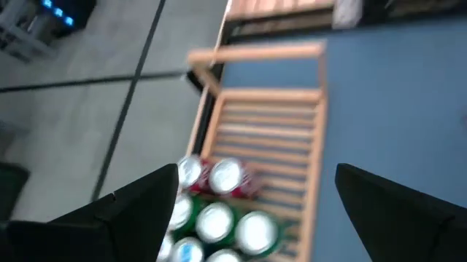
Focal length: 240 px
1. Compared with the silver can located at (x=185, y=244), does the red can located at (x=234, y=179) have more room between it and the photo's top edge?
no
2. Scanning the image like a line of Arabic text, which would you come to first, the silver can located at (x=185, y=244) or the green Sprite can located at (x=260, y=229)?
the green Sprite can
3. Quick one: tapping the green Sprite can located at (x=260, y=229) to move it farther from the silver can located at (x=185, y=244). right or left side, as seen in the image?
left
